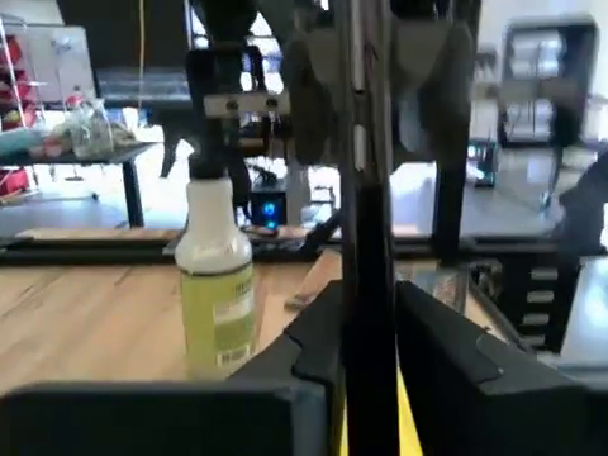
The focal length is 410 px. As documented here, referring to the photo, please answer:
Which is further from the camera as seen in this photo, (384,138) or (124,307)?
(124,307)

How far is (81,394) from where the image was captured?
37mm

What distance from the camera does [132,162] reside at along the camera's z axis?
7.936ft

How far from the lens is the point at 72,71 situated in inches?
152.12

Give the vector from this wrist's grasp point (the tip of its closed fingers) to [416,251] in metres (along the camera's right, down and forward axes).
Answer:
(0.168, 0.019, 0.559)

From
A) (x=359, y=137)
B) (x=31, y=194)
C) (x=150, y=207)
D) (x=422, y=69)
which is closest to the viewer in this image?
(x=359, y=137)

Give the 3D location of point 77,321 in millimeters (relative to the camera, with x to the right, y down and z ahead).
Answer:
(-278, 115, 526)

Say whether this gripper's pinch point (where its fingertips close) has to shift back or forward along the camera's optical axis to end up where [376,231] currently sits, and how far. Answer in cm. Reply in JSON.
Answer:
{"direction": "back", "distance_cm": 2.0}

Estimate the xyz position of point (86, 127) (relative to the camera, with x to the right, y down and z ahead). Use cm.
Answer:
(-107.7, -50.3, 213.0)

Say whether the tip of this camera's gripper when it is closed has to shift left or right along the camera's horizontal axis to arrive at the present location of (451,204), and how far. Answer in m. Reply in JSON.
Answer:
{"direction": "right", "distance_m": 0.213}

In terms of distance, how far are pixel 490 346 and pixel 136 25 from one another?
4385 mm

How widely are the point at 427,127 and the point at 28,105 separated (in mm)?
4587

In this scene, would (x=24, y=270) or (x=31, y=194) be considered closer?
(x=24, y=270)

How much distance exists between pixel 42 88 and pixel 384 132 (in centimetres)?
462.1

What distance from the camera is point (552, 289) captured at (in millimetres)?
647

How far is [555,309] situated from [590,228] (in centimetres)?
14.7

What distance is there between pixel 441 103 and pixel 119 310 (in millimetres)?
502

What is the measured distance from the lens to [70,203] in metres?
4.336

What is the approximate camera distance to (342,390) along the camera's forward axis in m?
0.078

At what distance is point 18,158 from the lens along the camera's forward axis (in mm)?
2092

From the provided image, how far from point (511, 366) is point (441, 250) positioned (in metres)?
0.614

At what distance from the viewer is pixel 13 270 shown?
0.673m

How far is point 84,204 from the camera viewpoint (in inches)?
168.55

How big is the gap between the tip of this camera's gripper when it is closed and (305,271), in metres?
0.551

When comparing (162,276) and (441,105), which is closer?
(441,105)

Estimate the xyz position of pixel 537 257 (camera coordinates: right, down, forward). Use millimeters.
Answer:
(380, 48, 634)

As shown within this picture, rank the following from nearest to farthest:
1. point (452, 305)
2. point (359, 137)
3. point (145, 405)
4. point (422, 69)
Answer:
point (145, 405)
point (359, 137)
point (422, 69)
point (452, 305)
